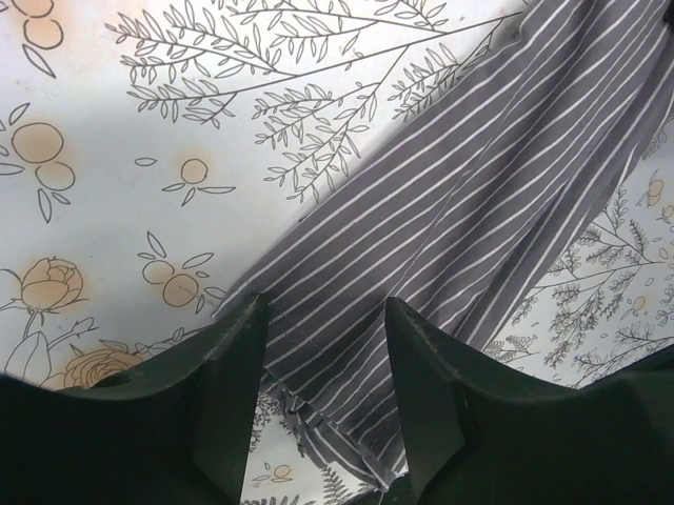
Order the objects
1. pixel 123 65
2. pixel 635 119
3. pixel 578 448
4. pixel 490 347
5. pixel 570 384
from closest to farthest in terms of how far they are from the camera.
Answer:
pixel 578 448 → pixel 123 65 → pixel 635 119 → pixel 490 347 → pixel 570 384

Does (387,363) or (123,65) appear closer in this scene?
(123,65)

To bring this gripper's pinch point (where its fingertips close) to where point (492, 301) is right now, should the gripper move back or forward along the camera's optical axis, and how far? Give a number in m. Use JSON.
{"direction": "forward", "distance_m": 0.029}

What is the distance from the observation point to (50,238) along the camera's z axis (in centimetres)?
12.5

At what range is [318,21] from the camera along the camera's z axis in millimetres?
130

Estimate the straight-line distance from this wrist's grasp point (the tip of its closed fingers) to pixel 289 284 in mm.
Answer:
16

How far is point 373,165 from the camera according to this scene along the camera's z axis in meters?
0.15

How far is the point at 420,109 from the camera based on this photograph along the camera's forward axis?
5.98 inches

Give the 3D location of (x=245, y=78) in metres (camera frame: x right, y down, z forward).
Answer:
(-0.026, -0.056, 0.129)

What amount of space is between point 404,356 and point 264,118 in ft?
0.28

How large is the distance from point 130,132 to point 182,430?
0.09 meters

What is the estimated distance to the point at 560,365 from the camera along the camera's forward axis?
0.23 meters

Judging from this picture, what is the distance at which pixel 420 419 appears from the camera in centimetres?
9.2

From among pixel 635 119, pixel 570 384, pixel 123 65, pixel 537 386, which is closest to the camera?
pixel 537 386

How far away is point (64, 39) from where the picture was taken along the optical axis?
111 millimetres

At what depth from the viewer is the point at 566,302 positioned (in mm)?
215

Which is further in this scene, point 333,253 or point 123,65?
point 333,253

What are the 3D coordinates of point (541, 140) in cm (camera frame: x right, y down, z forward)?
(8.2, -4.5, 15.8)

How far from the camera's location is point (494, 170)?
16.2 cm

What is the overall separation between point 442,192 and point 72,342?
14.2 centimetres

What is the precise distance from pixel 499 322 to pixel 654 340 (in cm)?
15.0

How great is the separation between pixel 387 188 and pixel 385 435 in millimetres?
114

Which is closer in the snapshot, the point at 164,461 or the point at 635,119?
the point at 164,461

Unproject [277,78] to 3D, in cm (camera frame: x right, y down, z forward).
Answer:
(-1.6, -5.7, 13.2)

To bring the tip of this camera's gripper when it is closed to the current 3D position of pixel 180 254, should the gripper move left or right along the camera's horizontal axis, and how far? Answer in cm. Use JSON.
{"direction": "left", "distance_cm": 4.9}

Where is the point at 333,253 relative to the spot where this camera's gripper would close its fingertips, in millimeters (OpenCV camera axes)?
(3, -19, 4)

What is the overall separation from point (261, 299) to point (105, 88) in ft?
0.26
